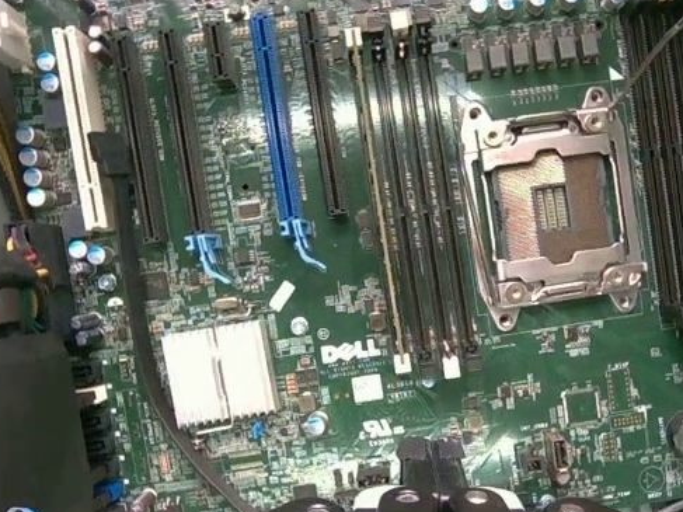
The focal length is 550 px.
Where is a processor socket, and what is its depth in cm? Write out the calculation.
Position in the image: (547, 177)
Edge pixels: (537, 115), (565, 300)
Apparent size = sqrt((565 - 537)^2 + (300 - 115)^2) = 187 px
True size ≈ 8.4 cm
Distance = focal length * true size / apparent size = 550 * 8.4 / 187 = 24.7 cm
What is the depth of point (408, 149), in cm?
24.8
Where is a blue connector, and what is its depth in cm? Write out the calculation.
Position in the image: (295, 226)
Edge pixels: (253, 16), (305, 261)
Apparent size = sqrt((305 - 253)^2 + (261 - 16)^2) = 250 px
True size ≈ 10.9 cm
Distance = focal length * true size / apparent size = 550 * 10.9 / 250 = 24.0 cm
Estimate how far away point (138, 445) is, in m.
0.252
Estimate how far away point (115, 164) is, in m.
0.228
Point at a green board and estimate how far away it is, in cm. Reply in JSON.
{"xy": [588, 371], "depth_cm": 25.6}
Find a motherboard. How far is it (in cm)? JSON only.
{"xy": [415, 223], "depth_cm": 24.9}
